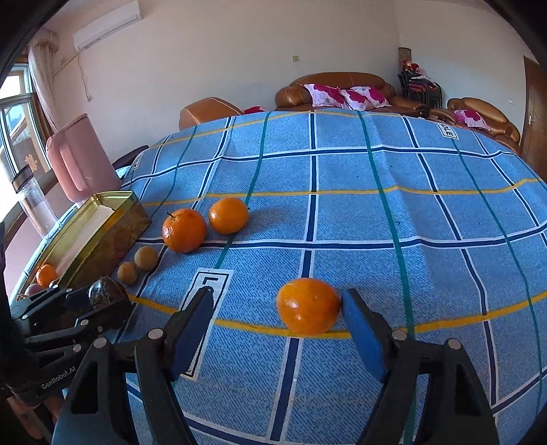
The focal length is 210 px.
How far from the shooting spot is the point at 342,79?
2.14 m

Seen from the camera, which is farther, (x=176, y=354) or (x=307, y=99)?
(x=307, y=99)

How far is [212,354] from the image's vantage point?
0.12m

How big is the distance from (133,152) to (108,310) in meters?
2.29

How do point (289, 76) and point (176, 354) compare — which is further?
point (289, 76)

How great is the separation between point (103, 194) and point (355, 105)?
2.46m

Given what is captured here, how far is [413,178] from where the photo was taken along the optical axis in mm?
213

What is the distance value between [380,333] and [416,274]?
3.77 inches

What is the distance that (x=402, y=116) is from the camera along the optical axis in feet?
0.83

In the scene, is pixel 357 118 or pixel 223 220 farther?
pixel 357 118

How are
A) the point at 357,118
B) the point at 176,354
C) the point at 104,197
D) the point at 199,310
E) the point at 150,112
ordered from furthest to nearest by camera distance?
the point at 150,112 > the point at 104,197 > the point at 357,118 > the point at 199,310 > the point at 176,354

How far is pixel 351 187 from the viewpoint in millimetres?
226

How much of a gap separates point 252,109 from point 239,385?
2.19 metres

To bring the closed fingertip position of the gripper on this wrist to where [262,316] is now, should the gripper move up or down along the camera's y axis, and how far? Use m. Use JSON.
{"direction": "down", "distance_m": 0.020}

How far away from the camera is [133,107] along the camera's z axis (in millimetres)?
1591

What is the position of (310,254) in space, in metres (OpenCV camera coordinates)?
(0.029, 0.016, 0.173)

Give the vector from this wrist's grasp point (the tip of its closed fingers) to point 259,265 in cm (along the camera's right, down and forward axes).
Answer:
(-1.4, -1.2, 4.3)

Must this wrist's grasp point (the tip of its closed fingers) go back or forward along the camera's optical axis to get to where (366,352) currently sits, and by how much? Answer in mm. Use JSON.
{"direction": "back", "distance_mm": 58}

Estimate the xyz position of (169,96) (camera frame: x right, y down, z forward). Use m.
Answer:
(-1.176, -1.540, 1.721)

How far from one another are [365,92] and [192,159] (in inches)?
108.60

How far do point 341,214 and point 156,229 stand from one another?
227 mm

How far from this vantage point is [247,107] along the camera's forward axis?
2215mm

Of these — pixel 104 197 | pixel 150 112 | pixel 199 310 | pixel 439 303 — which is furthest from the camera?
pixel 150 112

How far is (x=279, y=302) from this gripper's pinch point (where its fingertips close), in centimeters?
0.7

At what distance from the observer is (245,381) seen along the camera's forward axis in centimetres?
10.8

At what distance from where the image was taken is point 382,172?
23.0cm

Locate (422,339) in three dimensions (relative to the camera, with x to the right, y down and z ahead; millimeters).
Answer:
(96, 68, 100)
